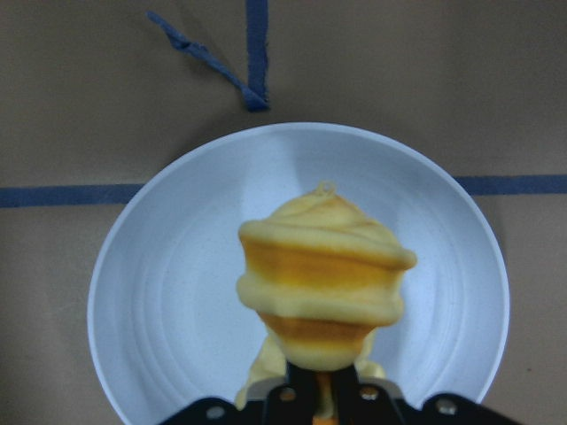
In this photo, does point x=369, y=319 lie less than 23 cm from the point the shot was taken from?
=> yep
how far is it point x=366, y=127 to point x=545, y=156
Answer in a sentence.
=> The Euclidean distance from point x=366, y=127 to point x=545, y=156 measures 9.2 cm.
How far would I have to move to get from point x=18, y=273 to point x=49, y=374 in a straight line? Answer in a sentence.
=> The segment joining point x=18, y=273 and point x=49, y=374 has a length of 6.2 cm.
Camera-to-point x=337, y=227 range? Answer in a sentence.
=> The depth of point x=337, y=227 is 13.4 cm.
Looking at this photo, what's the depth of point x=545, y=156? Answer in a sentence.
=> The camera sees point x=545, y=156 at a depth of 20.5 cm.
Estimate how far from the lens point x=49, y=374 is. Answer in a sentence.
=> Point x=49, y=374 appears at a camera distance of 23.0 cm.
